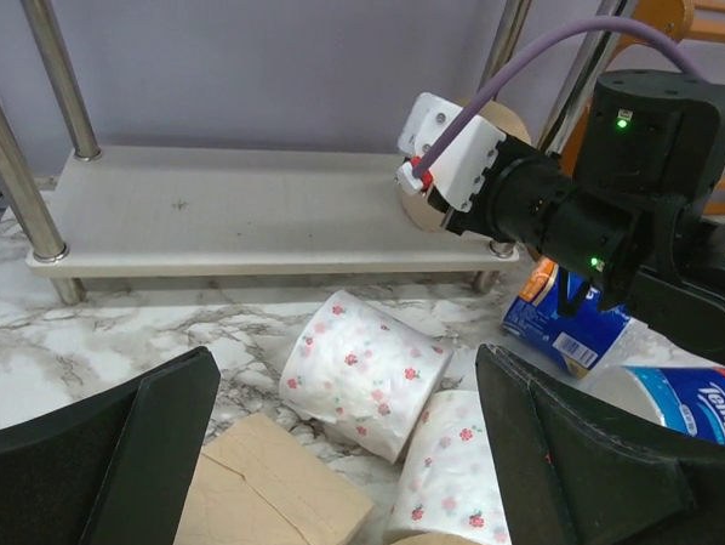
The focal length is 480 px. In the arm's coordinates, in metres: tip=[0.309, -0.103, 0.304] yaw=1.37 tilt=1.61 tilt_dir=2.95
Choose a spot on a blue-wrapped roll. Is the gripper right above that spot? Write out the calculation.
Blue-wrapped roll: pixel (570, 329)
Spot straight below the gripper: (314, 532)
Gap right in the picture ≈ 0.236 m
Gap up in the picture ≈ 0.198 m
Picture right, in the arm's axes = (cos(yaw), sin(yaw)) = (cos(1.37), sin(1.37)) = (0.199, 0.980)
Picture up, in the arm's axes = (-sin(yaw), cos(yaw)) = (-0.980, 0.199)
Move = gap right · picture right + gap up · picture up = 0.236 · (0.199, 0.980) + 0.198 · (-0.980, 0.199) = (-0.147, 0.271) m
Goal = tip + move = (0.309, -0.103) + (-0.147, 0.271) = (0.162, 0.168) m
Distance to move = √((-0.147)² + 0.271²) = 0.308 m
Lined up (within 0.02 m)? 0.308 ≥ 0.02, so no
